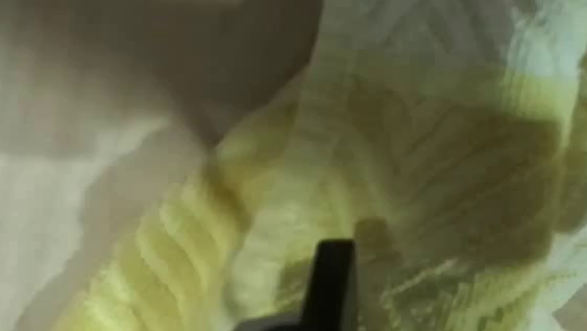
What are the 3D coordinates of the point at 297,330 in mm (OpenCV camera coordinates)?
(1, 25, 118)

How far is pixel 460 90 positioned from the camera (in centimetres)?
17.4

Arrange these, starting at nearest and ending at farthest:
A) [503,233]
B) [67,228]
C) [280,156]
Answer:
[503,233], [280,156], [67,228]

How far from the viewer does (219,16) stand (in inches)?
8.40

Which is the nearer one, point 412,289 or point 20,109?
point 412,289

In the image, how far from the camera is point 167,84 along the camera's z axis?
22.0cm

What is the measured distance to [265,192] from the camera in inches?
8.44

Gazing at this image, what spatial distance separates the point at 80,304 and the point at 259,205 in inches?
2.60

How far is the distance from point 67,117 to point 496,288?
0.413ft

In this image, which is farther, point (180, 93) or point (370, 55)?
point (180, 93)

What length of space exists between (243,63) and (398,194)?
64 mm

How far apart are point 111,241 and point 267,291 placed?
0.210ft

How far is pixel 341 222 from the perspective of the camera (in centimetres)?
18.9

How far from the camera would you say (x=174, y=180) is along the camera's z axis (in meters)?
0.231

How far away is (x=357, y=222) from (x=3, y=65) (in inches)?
4.03

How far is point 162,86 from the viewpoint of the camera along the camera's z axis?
0.723 ft

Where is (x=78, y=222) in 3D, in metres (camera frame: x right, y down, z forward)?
(-0.061, 0.017, 0.236)

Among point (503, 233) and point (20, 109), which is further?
point (20, 109)

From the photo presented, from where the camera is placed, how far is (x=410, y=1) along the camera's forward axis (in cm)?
17.8

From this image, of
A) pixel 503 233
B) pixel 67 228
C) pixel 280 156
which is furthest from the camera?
pixel 67 228

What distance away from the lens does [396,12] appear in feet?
0.589

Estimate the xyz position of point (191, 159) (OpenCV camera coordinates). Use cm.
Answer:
(-2.9, -0.2, 22.9)

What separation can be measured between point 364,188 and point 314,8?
0.186ft
